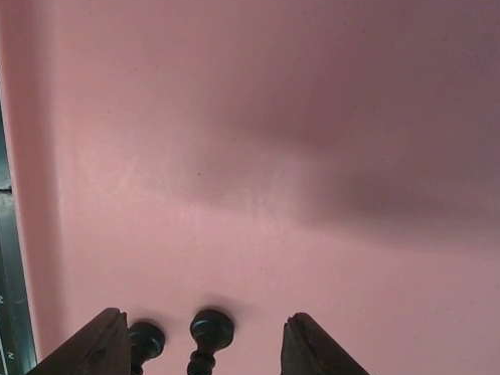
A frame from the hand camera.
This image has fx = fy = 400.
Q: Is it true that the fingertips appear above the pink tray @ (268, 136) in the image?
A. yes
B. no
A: B
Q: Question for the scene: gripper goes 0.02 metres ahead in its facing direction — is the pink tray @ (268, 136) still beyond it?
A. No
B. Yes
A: B
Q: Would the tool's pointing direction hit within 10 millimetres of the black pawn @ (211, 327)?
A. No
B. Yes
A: A
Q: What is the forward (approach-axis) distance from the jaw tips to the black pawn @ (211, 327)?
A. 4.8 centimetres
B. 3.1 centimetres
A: B
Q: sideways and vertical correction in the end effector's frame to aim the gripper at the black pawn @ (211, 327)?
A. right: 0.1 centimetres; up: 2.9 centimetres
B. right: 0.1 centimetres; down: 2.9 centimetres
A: B
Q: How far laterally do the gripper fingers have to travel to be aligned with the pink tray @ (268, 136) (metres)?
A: right: 0.015 metres
